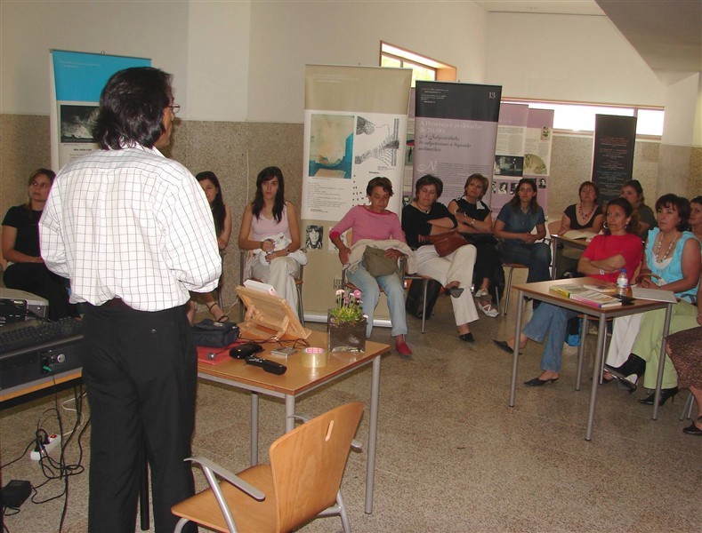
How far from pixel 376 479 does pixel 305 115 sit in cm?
352

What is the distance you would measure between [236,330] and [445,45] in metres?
8.34

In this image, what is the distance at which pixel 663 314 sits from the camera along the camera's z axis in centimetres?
431

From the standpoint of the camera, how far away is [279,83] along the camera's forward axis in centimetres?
679

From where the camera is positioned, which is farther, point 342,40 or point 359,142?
point 342,40

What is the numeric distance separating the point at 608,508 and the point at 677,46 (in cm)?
632

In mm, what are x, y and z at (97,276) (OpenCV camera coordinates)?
(-749, 30, 1950)

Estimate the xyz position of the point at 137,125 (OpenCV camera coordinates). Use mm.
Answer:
(-633, -418, 1957)

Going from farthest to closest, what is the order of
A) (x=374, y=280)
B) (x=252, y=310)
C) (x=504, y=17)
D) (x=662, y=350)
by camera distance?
(x=504, y=17)
(x=374, y=280)
(x=662, y=350)
(x=252, y=310)

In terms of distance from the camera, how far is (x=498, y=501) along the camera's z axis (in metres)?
3.03

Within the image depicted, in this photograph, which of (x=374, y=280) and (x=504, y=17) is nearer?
(x=374, y=280)

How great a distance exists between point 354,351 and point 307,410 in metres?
1.39

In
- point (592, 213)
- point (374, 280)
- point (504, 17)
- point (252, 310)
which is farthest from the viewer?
point (504, 17)

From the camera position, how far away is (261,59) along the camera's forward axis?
257 inches

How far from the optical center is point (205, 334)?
2648mm

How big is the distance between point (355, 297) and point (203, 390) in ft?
6.35

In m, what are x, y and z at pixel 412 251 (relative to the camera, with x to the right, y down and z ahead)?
(0.53, -0.13, 5.74)

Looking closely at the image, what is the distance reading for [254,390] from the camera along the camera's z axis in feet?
8.02

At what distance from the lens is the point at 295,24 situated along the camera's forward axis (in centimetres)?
690

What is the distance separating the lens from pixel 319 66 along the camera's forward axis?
18.6 ft

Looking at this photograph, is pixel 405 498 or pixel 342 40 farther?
pixel 342 40

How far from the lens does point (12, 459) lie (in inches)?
129

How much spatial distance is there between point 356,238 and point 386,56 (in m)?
4.06
